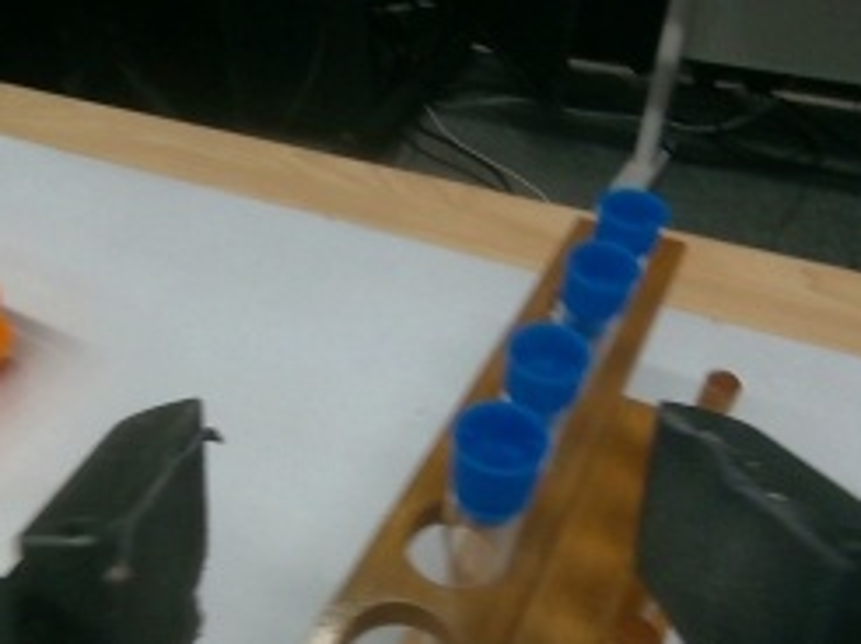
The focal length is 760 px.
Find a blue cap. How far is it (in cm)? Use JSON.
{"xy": [502, 442], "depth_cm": 13.4}
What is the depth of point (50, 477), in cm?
29.3
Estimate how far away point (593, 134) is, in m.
1.78
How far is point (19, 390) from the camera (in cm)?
33.0
